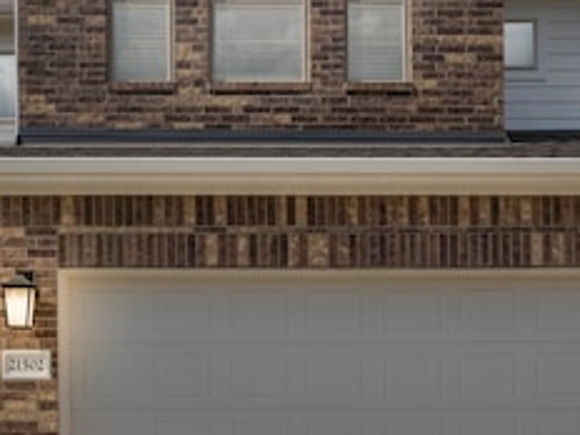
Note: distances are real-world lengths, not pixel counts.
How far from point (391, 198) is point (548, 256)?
1.43 m

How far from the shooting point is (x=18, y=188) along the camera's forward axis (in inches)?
342

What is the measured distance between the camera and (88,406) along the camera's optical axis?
351 inches

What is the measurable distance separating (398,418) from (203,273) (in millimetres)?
2093

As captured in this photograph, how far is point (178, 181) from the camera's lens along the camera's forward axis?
8700 millimetres

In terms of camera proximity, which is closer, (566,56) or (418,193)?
(418,193)

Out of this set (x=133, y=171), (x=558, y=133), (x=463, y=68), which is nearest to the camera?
(x=133, y=171)

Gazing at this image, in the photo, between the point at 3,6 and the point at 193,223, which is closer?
the point at 193,223

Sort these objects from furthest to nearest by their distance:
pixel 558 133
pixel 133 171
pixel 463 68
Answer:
pixel 558 133 → pixel 463 68 → pixel 133 171

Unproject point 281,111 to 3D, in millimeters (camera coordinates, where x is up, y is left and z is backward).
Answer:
(1016, 91, -9983)

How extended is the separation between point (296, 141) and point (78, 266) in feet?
8.03

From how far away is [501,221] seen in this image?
9.09m

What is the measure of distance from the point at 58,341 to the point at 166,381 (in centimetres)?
99

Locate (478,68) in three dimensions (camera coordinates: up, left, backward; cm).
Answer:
(144, -181, -1022)

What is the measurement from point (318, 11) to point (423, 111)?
1.39 metres

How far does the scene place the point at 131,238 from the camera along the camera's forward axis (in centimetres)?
881

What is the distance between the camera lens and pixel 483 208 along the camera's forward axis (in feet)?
29.8

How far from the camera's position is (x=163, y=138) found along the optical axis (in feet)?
32.1

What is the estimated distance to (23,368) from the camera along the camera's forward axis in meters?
8.68

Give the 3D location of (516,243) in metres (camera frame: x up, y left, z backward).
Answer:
(-0.22, -1.91, -9.09)

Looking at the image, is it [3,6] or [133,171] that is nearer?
[133,171]

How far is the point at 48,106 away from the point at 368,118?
304cm

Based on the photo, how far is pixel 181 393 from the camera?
9.00 meters
